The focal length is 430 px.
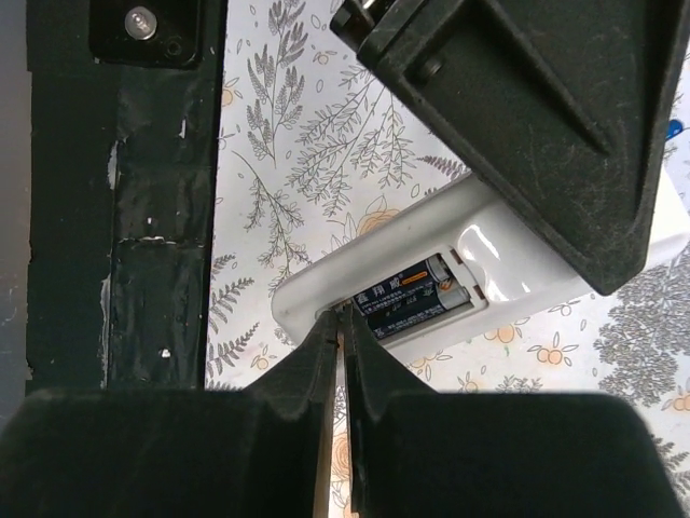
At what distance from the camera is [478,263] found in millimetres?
122

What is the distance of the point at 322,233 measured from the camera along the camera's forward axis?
0.900 feet

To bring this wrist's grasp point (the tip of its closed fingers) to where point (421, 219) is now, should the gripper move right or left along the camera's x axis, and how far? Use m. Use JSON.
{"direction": "right", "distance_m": 0.024}

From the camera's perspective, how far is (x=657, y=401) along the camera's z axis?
0.278 metres

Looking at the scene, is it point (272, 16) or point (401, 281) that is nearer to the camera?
point (401, 281)

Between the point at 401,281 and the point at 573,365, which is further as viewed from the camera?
the point at 573,365

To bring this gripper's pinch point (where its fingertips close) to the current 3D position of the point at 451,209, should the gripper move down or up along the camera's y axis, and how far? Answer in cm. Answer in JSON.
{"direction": "up", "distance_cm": 3.4}

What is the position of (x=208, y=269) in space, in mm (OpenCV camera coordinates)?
(-91, 4, 281)

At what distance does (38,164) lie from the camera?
27.6 cm

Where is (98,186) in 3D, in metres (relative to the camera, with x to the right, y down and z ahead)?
(-0.162, -0.051, 0.276)

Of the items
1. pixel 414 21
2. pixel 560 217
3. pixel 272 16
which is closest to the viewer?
pixel 414 21

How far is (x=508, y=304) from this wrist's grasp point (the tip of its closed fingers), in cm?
5.5

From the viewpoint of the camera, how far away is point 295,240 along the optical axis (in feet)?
0.903

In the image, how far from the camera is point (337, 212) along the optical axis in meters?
0.273

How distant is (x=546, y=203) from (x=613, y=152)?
0.018 meters

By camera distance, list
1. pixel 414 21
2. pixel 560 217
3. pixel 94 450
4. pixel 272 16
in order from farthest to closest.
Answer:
pixel 272 16
pixel 560 217
pixel 414 21
pixel 94 450

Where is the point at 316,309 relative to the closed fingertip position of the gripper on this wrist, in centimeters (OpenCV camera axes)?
(-0.9, -0.3, 0.0)

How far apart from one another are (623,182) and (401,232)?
0.058 metres

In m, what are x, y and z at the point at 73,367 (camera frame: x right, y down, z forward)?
(-0.184, 0.070, 0.285)

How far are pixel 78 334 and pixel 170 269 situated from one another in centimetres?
7.8

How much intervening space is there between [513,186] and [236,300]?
215mm

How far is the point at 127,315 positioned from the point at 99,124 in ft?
0.415

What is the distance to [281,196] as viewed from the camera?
0.273m

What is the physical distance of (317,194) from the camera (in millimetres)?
272

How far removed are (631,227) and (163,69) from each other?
0.276m

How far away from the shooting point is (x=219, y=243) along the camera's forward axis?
27.6cm
